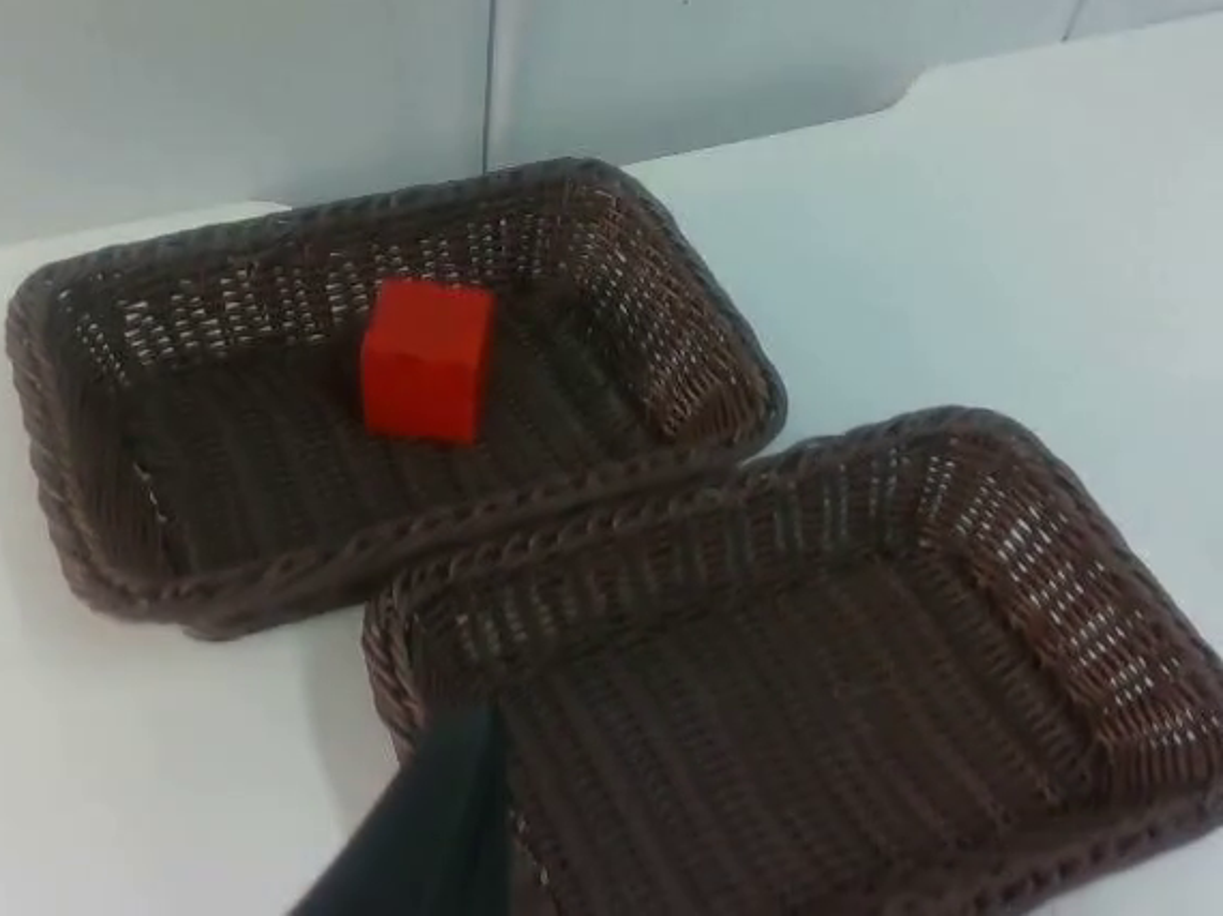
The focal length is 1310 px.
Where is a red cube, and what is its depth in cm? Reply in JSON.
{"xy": [423, 352], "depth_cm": 53.4}
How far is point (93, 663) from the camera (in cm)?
51.1
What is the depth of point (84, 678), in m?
0.506
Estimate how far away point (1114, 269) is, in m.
0.714
